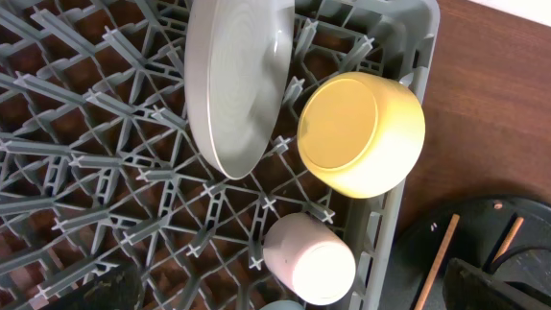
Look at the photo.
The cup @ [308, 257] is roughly 0.059 metres across.
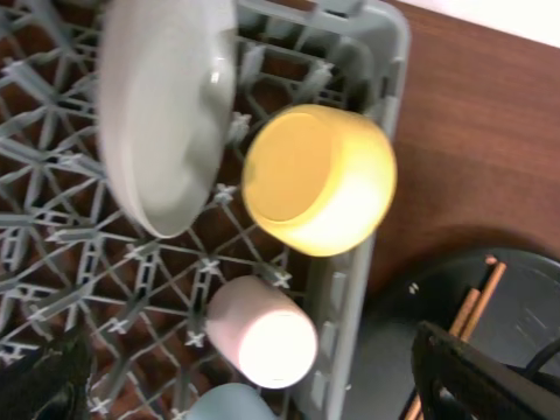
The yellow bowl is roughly 0.111 metres across.
